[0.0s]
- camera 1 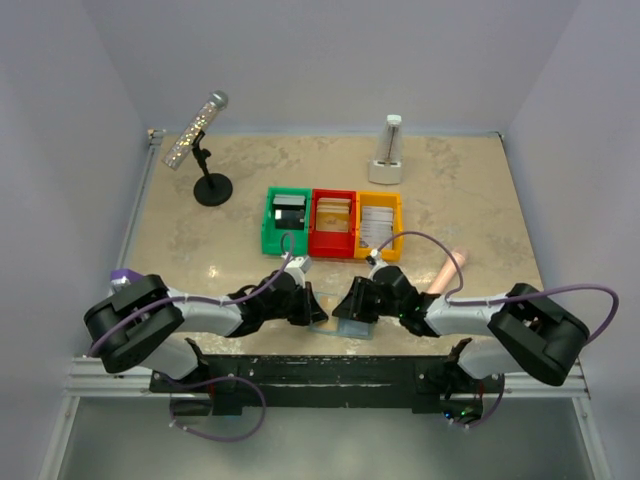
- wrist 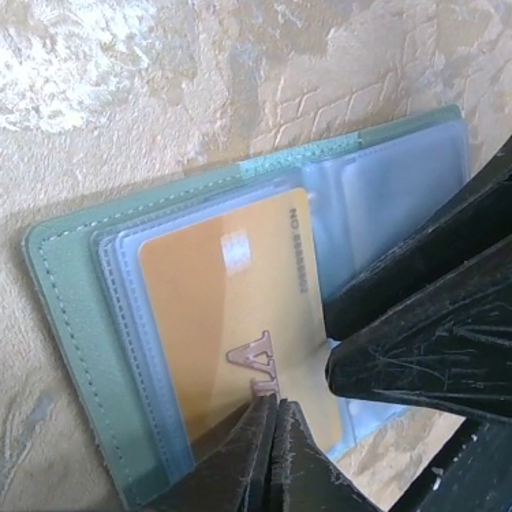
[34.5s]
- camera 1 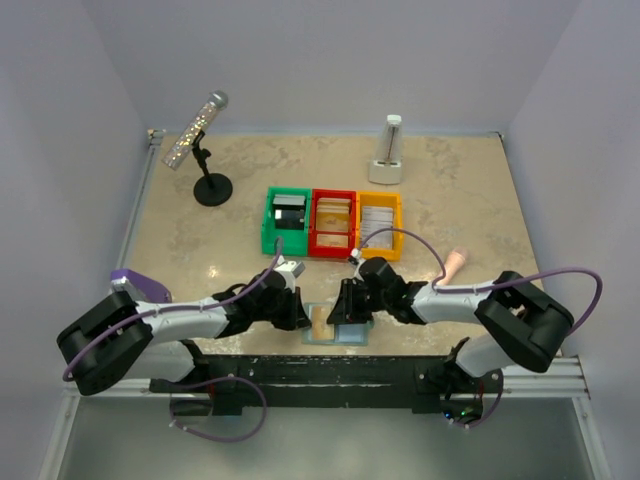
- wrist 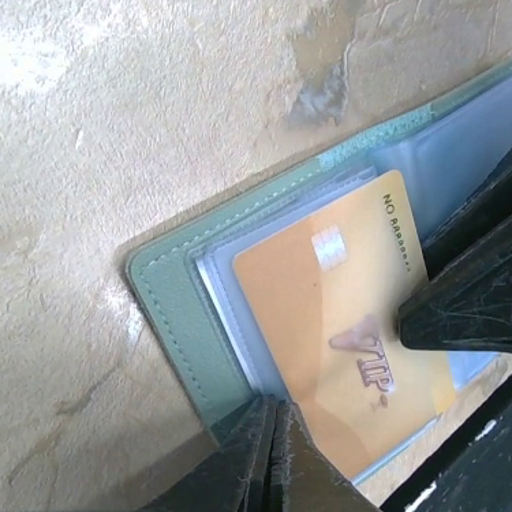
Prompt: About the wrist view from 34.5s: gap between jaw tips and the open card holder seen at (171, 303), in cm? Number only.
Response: 4.3

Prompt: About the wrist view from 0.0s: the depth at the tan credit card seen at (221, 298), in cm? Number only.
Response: 13.7

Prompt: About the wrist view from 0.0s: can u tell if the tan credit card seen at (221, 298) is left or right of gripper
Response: left

